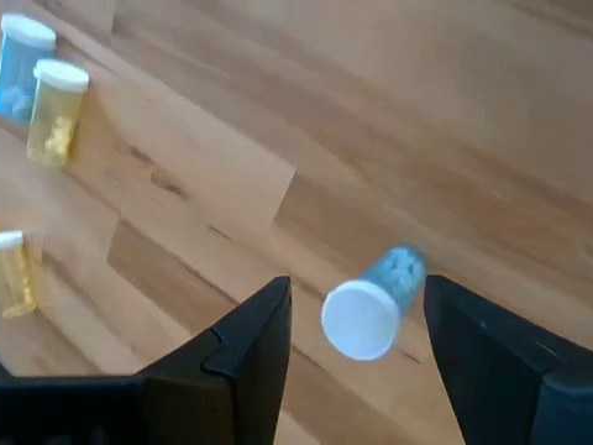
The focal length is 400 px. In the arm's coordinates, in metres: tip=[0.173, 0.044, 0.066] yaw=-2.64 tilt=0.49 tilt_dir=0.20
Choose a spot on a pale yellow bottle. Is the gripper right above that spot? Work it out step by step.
Pale yellow bottle: at (62, 85)
Where the gripper would land: (433, 228)
Offset right in the picture ≈ -0.216 m
Offset up in the picture ≈ 0.070 m
Picture right, in the arm's axes = (cos(yaw), sin(yaw)) = (cos(-2.64), sin(-2.64)) = (-0.877, -0.481)
Picture up, in the arm's axes = (-sin(yaw), cos(yaw)) = (0.481, -0.877)
Move = offset right × picture right + offset up × picture up = -0.216 × (-0.877, -0.481) + 0.070 × (0.481, -0.877) = (0.223, 0.043) m
Goal = tip + move = (0.173, 0.044) + (0.223, 0.043) = (0.396, 0.087) m
Distance to move = √(0.223² + 0.043²) = 0.227 m
Lined up (within 0.02 m)? 0.227 ≥ 0.02, so no
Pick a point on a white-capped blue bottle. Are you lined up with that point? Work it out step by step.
White-capped blue bottle: at (29, 37)
Where the gripper would land: (433, 228)
Offset right in the picture ≈ -0.240 m
Offset up in the picture ≈ 0.099 m
Picture right, in the arm's axes = (cos(yaw), sin(yaw)) = (cos(-2.64), sin(-2.64)) = (-0.877, -0.481)
Picture up, in the arm's axes = (-sin(yaw), cos(yaw)) = (0.481, -0.877)
Move = offset right × picture right + offset up × picture up = -0.240 × (-0.877, -0.481) + 0.099 × (0.481, -0.877) = (0.258, 0.029) m
Goal = tip + move = (0.173, 0.044) + (0.258, 0.029) = (0.431, 0.073) m
Distance to move = √(0.258² + 0.029²) = 0.260 m
Lined up (within 0.02 m)? 0.260 ≥ 0.02, so no
